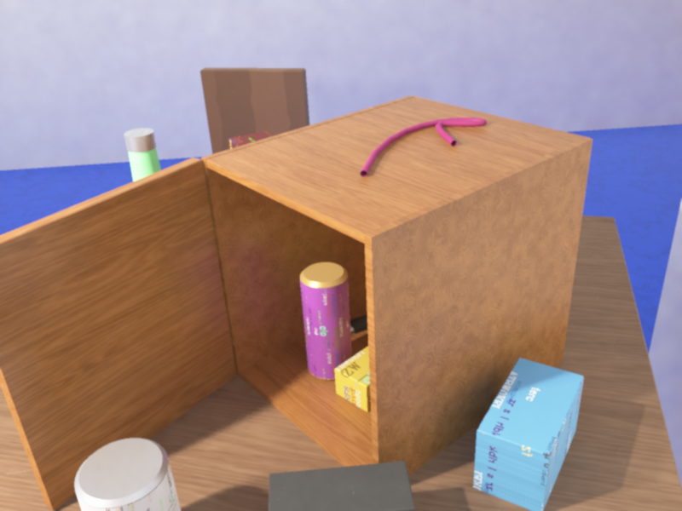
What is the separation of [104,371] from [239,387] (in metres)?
0.187

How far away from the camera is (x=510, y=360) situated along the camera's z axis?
28.09 inches

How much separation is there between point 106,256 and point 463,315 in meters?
0.336

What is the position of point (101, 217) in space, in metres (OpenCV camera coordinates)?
(-0.215, -0.034, 0.597)

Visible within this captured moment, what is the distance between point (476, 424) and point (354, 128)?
351 mm

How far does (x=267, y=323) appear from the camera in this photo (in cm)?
80.6

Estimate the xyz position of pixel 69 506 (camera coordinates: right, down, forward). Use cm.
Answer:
(-26.4, 24.4, 64.5)

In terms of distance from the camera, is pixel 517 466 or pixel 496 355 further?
pixel 496 355

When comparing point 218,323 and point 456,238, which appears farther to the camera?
point 218,323

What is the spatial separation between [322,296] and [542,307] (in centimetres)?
23.9

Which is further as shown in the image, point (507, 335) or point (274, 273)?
point (274, 273)

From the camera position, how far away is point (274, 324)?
32.08 inches

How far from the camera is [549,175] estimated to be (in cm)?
63.7

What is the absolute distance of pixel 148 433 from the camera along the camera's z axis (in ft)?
2.340

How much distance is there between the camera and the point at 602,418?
71.4 cm

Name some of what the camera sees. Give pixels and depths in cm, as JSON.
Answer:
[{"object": "box", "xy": [528, 433], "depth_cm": 59.6}, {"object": "can", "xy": [326, 318], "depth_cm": 73.4}]

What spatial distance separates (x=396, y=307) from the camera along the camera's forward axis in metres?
0.552

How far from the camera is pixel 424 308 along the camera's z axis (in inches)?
22.74
